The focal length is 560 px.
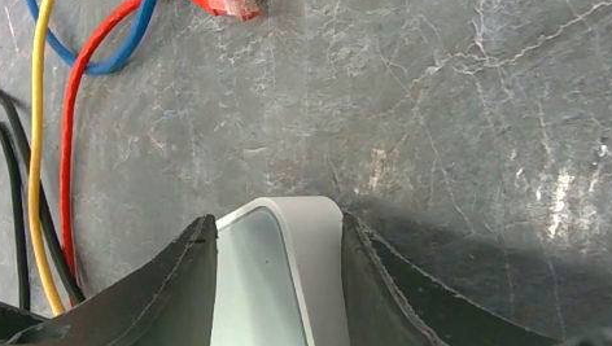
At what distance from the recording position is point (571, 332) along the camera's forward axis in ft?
0.37

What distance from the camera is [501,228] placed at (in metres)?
0.12

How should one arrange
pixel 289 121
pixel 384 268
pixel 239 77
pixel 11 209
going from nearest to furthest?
pixel 384 268, pixel 289 121, pixel 239 77, pixel 11 209

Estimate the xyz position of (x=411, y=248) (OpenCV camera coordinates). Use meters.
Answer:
(0.026, 0.019, 0.140)

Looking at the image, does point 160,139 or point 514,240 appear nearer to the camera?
point 514,240

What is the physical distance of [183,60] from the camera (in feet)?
0.74

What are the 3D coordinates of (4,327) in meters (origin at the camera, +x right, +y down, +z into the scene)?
(-0.103, 0.053, 0.188)

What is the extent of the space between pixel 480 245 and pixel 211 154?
0.374ft

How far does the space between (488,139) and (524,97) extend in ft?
0.04

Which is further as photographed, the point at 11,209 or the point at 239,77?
the point at 11,209

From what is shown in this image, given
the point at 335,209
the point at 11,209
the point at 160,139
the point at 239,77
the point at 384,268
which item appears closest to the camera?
the point at 384,268

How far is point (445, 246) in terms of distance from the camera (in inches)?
5.23

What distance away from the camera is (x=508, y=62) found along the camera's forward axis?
0.12 metres

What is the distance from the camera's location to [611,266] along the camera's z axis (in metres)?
0.11

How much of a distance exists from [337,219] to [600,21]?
74 millimetres

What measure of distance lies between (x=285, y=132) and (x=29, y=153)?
0.935 ft

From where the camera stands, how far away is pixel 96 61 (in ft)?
0.98

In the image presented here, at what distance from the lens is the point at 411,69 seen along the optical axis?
14.0 cm

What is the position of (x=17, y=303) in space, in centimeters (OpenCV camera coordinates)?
(-21.7, 9.9, 41.2)

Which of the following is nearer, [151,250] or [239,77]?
[239,77]

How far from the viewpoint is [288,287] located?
140mm

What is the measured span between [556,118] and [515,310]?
0.134 ft
